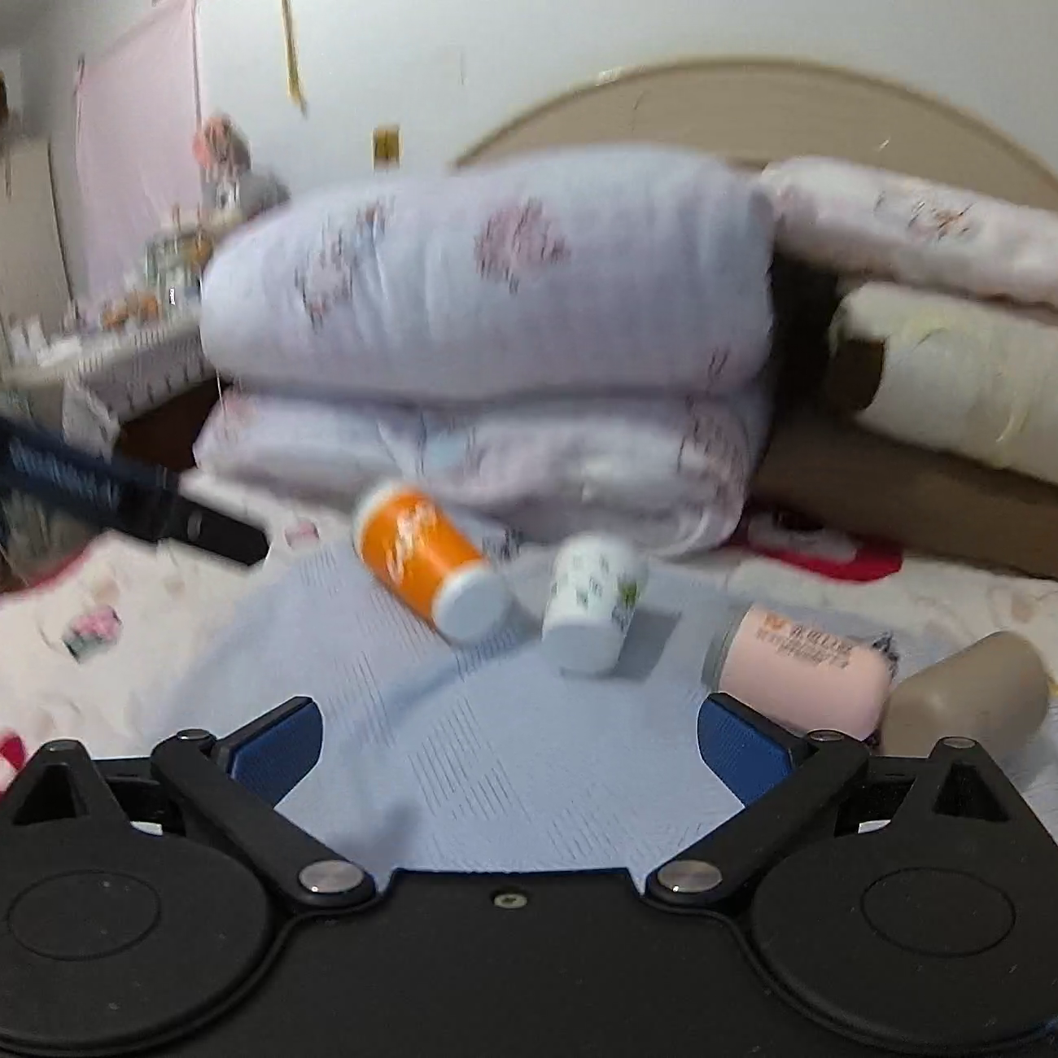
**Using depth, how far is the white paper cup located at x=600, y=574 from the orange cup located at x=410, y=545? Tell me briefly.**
My estimate is 14.3 centimetres.

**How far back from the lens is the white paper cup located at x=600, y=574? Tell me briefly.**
I'd estimate 40.9 centimetres.

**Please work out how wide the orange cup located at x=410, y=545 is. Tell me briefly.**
The orange cup located at x=410, y=545: about 6.7 centimetres.

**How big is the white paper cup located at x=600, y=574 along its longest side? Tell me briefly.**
10.0 centimetres.

